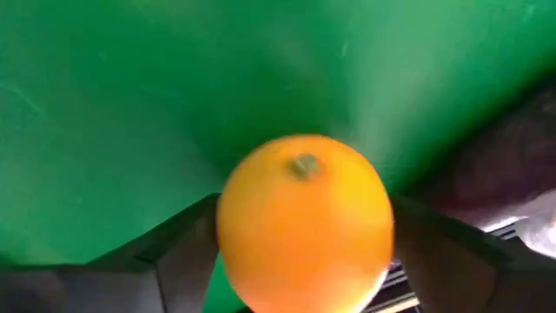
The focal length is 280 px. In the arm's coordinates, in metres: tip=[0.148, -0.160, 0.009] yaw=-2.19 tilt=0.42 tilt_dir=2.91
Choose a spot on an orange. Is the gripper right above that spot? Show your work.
Orange: at (304, 221)
Spot straight below the gripper: (296, 171)
Gap right in the image ≈ -0.007 m (as if seen from straight overhead; perspective puts the point's pixel right of the landing spot)
Gap up in the image ≈ 0.024 m (as if seen from straight overhead; perspective puts the point's pixel below the landing spot)
Image right, in the arm's axes = (cos(yaw), sin(yaw)) = (cos(-2.19), sin(-2.19)) = (-0.580, -0.814)
Image up, in the arm's axes = (-sin(yaw), cos(yaw)) = (0.814, -0.580)
Move = gap right × image right + gap up × image up = -0.007 × (-0.580, -0.814) + 0.024 × (0.814, -0.580) = (0.024, -0.008) m
New position = tip + move = (0.148, -0.160) + (0.024, -0.008) = (0.172, -0.168) m
Distance to move = √(0.024² + (-0.008)²) = 0.025 m
Lined up (within 0.02 m)? 0.025 ≥ 0.02, so no
